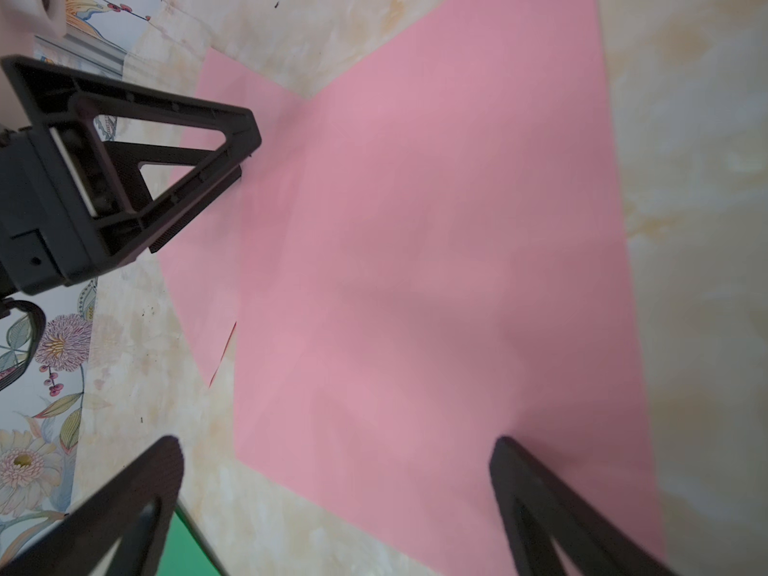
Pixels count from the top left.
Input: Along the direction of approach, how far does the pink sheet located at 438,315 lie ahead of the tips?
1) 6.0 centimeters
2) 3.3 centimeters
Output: 2
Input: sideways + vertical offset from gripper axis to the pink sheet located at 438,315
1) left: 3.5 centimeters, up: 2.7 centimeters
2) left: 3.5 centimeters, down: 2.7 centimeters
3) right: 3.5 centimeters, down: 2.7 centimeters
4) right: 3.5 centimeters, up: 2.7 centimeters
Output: 4
